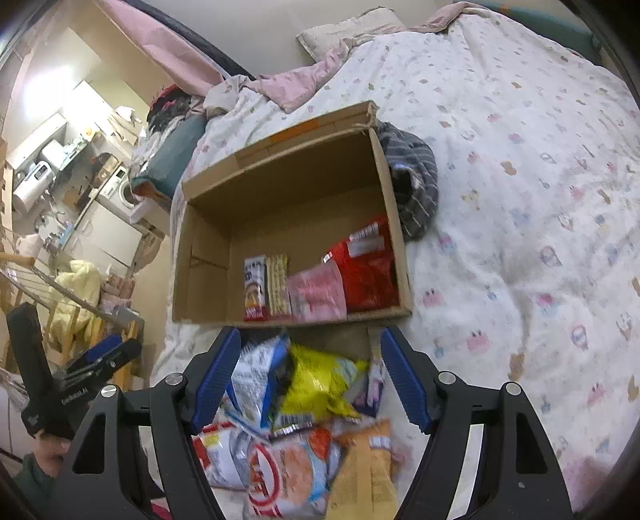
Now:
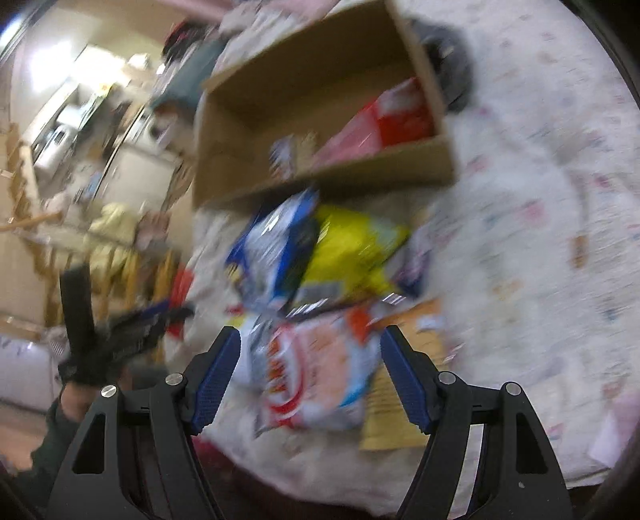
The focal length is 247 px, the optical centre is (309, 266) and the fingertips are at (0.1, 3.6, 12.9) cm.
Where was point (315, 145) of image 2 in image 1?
[287, 270]
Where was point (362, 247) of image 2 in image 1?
[329, 382]
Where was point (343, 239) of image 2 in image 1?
[313, 377]
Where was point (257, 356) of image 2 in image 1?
[239, 459]
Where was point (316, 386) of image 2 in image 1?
[288, 488]
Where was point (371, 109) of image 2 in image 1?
[341, 248]
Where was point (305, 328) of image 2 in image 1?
[278, 446]
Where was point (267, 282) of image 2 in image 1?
[255, 416]
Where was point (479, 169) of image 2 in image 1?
[434, 301]
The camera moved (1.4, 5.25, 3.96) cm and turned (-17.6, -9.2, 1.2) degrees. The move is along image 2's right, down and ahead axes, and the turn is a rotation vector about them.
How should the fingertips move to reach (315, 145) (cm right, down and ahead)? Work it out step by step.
Same point in image 1: (287, 270)
Lens distortion: too large to triangulate
Estimated depth ≈ 28.0 cm
Right of the camera ≈ 0.7 cm
Down from the camera ≈ -15.0 cm
Offset = (right, down, depth) − fingertips = (0.7, -15.0, 28.0) − (0.1, 3.6, 12.9) = (0.6, -18.6, 15.1) cm
Between the fingers? no
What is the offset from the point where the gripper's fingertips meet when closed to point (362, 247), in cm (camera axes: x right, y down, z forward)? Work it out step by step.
Same point in image 1: (329, 382)
Lens distortion: too large to triangulate
Estimated depth ≈ 17.0 cm
Right of the camera = (x − centre x) × depth / focal length = (362 − 309) × 17.0 / 247 = 3.6 cm
Down from the camera = (y − centre y) × depth / focal length = (247 − 266) × 17.0 / 247 = -1.3 cm
Offset = (right, down, depth) − fingertips = (3.6, -1.3, 17.0) − (0.1, 3.6, 12.9) = (3.5, -4.9, 4.1) cm
Between the fingers? no
